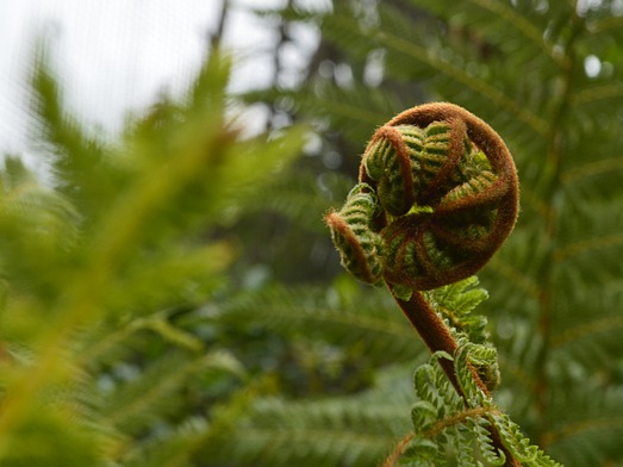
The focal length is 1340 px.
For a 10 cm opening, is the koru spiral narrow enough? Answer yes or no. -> yes
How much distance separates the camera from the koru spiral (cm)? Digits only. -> 41.2
